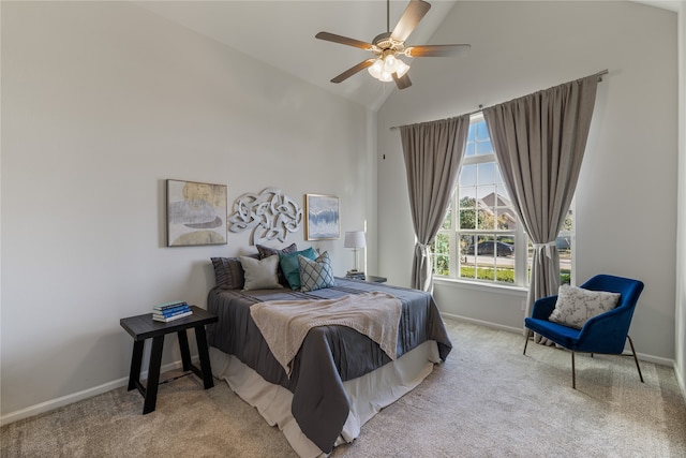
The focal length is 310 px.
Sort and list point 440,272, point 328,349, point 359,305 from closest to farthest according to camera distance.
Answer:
1. point 328,349
2. point 359,305
3. point 440,272

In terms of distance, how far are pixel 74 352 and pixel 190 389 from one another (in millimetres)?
910

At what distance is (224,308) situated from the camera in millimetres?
2807

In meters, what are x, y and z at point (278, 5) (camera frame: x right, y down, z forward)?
(-0.66, -2.26, 3.14)

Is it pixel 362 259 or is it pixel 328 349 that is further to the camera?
pixel 362 259

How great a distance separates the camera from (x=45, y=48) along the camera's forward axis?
7.41 feet

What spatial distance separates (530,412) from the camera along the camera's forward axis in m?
2.18

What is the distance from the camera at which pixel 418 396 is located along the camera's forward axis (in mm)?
2400

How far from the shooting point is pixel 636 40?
296cm

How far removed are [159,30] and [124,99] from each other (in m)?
0.75

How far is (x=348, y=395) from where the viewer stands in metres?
2.08

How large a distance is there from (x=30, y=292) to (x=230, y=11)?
9.59 feet

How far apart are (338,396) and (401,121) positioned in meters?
4.06

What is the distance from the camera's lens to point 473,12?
158 inches

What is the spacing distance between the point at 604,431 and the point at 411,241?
303cm

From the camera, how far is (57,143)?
7.54 feet

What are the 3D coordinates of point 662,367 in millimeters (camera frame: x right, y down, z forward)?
(2917, 1261, 2824)

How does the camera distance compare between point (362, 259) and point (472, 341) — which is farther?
point (362, 259)

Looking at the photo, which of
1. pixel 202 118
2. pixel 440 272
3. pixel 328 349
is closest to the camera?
pixel 328 349

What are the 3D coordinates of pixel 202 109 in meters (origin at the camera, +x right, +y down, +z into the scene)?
(-1.41, -1.19, 3.09)

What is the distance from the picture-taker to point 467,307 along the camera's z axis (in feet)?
13.7

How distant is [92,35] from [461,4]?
164 inches
